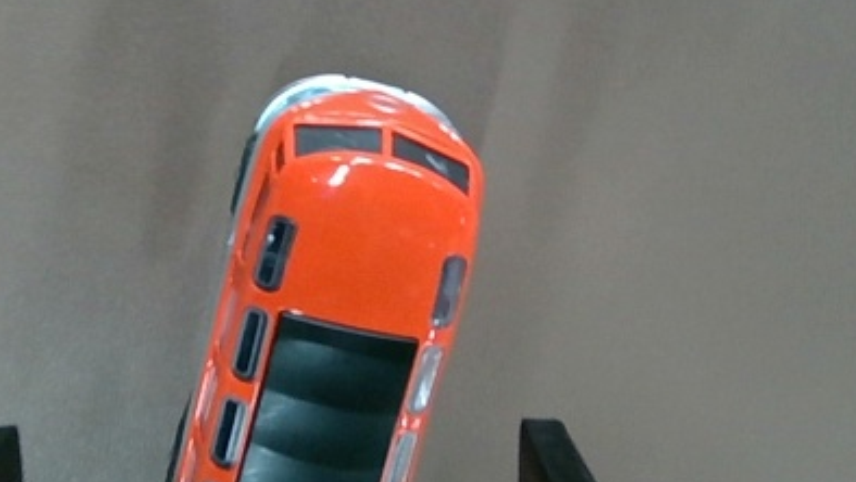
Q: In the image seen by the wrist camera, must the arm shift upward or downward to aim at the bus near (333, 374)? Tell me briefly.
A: Up.
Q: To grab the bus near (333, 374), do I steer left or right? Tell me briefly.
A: I'd say right.
